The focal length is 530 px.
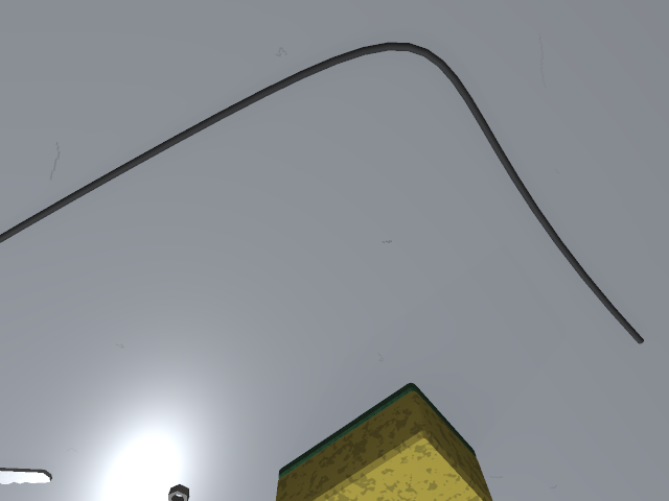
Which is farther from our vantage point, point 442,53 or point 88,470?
point 88,470

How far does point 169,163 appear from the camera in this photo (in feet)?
0.720

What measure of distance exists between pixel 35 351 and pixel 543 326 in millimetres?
240

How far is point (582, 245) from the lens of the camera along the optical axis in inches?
9.24

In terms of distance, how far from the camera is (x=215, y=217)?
228 mm

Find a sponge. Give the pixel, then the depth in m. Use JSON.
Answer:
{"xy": [388, 458], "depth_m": 0.227}

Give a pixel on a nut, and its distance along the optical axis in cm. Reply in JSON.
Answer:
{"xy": [179, 491], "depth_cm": 27.4}

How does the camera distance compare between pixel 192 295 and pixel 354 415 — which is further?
pixel 354 415

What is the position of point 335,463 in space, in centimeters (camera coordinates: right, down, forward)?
(0.0, 10.0, 24.6)

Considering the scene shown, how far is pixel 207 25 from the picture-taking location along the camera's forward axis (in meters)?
0.201

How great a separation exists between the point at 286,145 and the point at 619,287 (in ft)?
0.537

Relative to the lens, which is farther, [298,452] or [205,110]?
[298,452]

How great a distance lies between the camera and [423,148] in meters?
0.219

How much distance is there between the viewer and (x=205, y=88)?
209 millimetres

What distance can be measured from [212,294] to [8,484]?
159 millimetres

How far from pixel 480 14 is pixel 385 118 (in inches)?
2.06

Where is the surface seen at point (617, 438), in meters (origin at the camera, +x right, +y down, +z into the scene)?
(0.146, 0.097, 0.272)

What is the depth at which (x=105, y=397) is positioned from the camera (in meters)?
0.259

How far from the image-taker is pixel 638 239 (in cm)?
23.4
